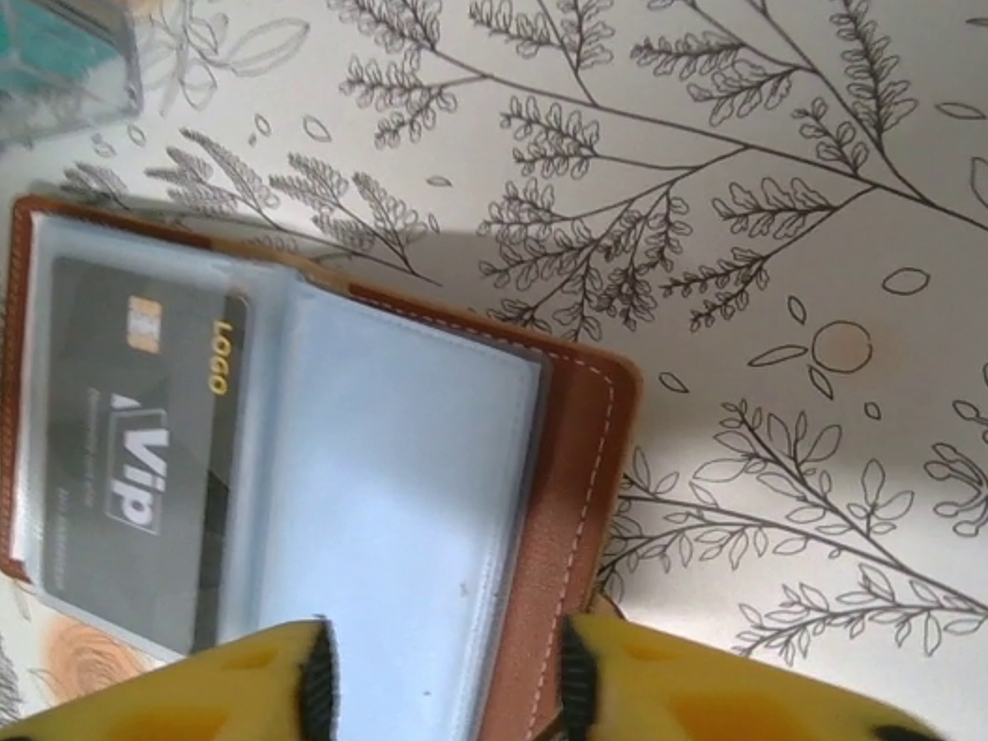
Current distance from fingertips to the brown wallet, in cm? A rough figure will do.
5 cm.

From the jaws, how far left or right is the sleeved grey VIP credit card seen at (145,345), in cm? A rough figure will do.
Left by 7 cm.

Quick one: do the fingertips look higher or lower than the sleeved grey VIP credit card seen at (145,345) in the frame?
Lower.

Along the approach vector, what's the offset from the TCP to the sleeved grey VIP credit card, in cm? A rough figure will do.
8 cm.

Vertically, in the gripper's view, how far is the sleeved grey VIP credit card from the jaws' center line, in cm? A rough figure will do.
Up by 1 cm.

